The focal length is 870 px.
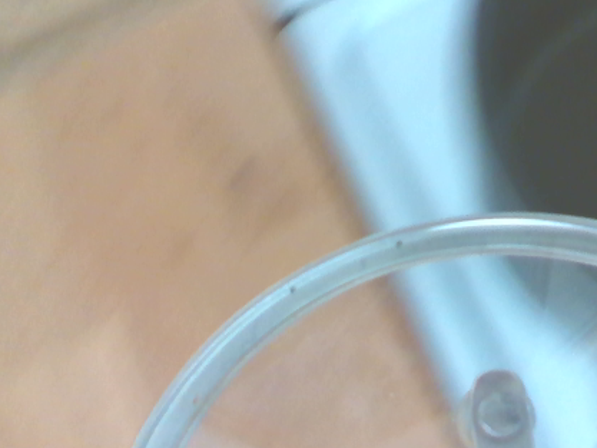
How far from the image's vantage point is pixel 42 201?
0.358 m

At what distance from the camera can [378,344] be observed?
1.075 feet

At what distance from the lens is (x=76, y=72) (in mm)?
368

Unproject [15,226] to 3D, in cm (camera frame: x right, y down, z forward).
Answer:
(-11.4, 0.1, 35.7)

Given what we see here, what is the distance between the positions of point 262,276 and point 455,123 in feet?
0.320

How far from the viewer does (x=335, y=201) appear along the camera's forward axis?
1.120ft

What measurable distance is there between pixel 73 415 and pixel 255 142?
12.7cm

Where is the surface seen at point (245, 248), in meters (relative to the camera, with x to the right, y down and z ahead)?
(-0.021, 0.010, 0.342)

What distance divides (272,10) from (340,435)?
0.174 m

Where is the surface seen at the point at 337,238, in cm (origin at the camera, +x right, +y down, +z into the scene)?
(1.5, 0.6, 33.8)

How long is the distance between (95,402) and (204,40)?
151 millimetres

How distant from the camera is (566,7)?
0.334m

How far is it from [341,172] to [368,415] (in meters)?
0.095

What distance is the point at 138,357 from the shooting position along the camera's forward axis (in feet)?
1.111

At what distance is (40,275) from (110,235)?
3.2 cm

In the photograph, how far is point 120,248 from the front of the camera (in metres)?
0.349

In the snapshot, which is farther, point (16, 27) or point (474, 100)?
point (16, 27)

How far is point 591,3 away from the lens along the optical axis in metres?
0.336

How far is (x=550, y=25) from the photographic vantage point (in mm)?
335
